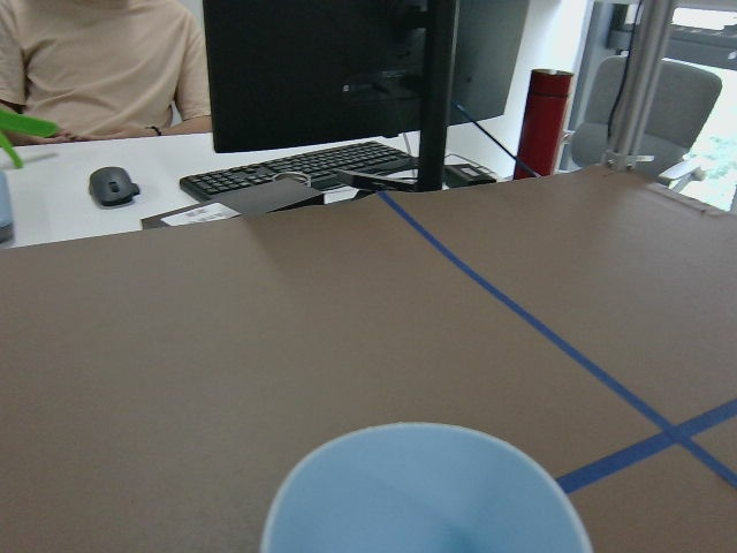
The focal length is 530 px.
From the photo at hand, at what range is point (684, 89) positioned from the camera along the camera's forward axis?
1700 millimetres

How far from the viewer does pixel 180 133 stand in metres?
1.347

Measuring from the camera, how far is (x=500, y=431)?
0.324 m

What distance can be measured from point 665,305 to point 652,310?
0.018m

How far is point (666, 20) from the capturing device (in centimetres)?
66.2

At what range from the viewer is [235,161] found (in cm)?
101.7

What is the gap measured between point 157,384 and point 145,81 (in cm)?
118.0

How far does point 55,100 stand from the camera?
123.4 cm

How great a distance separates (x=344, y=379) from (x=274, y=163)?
2.252 feet

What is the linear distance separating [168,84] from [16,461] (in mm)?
1248

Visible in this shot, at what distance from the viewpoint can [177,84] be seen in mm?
1380

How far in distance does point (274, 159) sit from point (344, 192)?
0.250 metres

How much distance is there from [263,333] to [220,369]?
0.047 metres

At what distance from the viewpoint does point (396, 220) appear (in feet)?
1.921

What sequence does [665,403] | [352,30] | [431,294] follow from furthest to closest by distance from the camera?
[352,30]
[431,294]
[665,403]

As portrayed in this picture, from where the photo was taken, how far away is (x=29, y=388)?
335mm

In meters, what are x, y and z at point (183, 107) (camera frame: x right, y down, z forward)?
(-0.489, -0.441, 1.404)

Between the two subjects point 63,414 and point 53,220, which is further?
point 53,220

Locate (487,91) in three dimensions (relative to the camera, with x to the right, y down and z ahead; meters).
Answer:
(0.195, -0.301, 0.873)

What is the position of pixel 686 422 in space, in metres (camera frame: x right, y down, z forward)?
(0.203, 0.094, 0.338)

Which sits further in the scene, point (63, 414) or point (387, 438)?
point (63, 414)

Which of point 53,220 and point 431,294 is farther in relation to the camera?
point 53,220

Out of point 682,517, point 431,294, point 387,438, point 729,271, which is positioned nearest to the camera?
point 387,438
